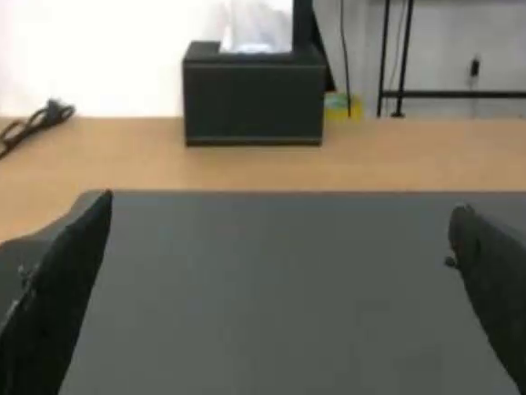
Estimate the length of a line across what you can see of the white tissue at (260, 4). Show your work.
True size ~ 9.0 cm
Edges: (228, 3), (292, 5)
Apparent size = sqrt((292 - 228)**2 + (5 - 3)**2) = 64 px
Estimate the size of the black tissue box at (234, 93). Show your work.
True size ~ 19.2 cm
Edges: (184, 93), (323, 93)
Apparent size = 323 - 184 = 139 px
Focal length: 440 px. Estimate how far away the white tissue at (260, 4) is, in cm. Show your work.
Depth = focal length * true size / apparent size = 440 * 9.0 / 64 = 61.9 cm
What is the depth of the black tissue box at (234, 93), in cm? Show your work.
Depth = focal length * true size / apparent size = 440 * 19.2 / 139 = 60.8 cm
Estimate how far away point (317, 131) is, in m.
0.631
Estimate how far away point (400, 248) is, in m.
0.436
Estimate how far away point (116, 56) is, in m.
0.719
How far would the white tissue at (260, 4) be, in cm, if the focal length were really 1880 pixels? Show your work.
Depth = focal length * true size / apparent size = 1880 * 9.0 / 64 = 264.4 cm
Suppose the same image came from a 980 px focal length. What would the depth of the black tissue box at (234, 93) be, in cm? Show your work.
Depth = focal length * true size / apparent size = 980 * 19.2 / 139 = 135.4 cm
